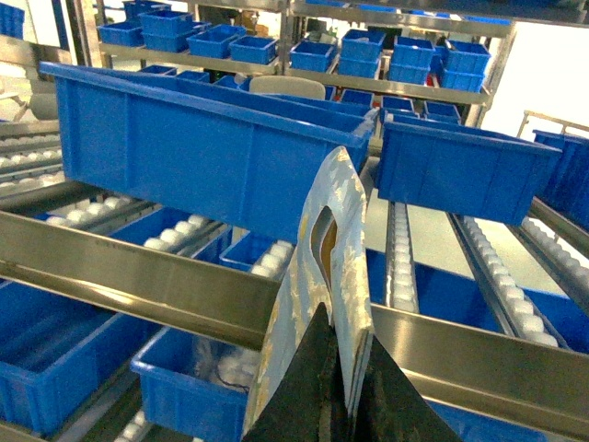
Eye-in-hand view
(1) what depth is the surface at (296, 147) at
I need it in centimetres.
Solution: 47.0 cm
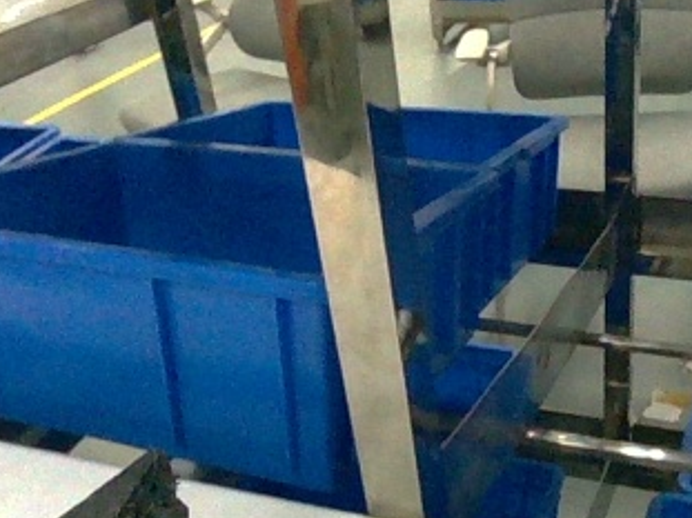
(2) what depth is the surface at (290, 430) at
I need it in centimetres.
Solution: 63.0 cm
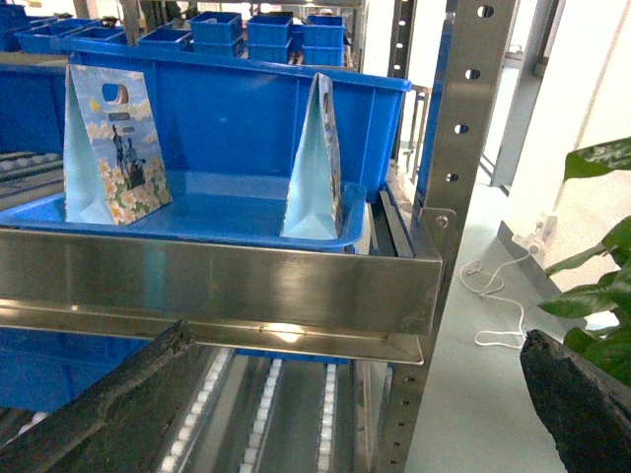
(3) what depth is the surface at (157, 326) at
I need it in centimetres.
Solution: 35.6 cm
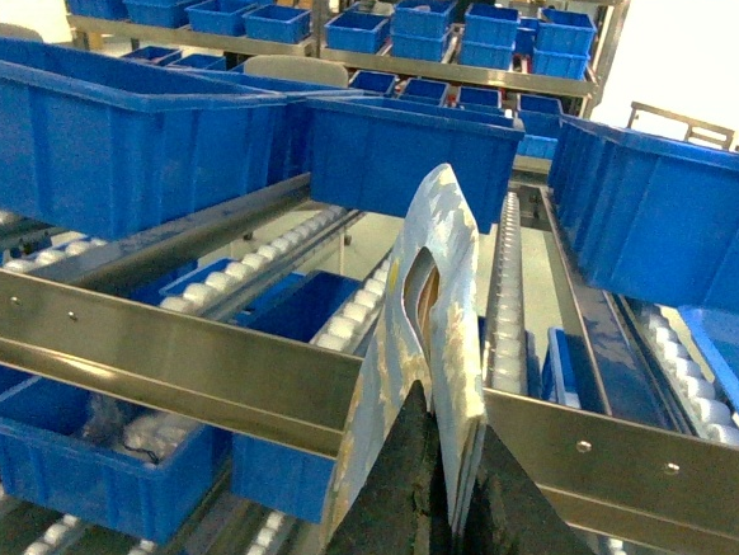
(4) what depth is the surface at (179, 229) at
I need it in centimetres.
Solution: 61.2 cm
